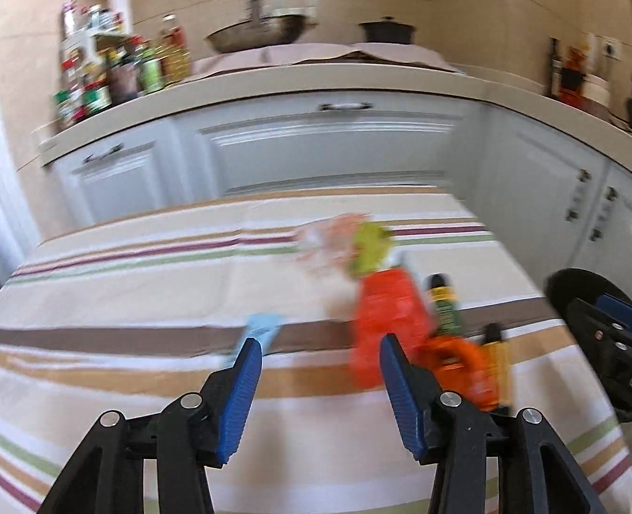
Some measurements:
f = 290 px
Seen from the camera, point x=535, y=133 lies at a depth of 486 millimeters.
The extra depth of point x=352, y=191 over point x=329, y=332 is 194 millimeters.
The camera depth at point x=319, y=46 is 586 millimeters.
From where the picture was taken, point x=341, y=372 is about 180 millimeters away.
